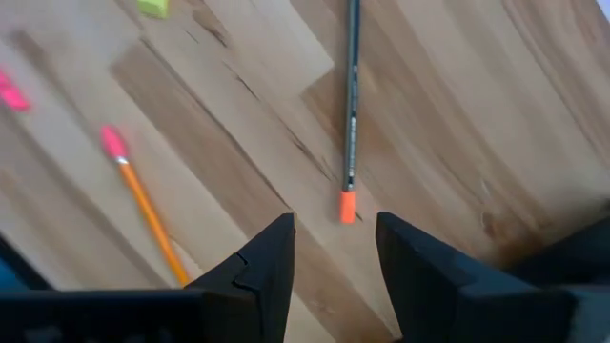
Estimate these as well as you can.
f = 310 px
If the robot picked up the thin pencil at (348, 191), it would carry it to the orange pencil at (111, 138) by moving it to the left in the frame.
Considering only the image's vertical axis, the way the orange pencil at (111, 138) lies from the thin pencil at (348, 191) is up.
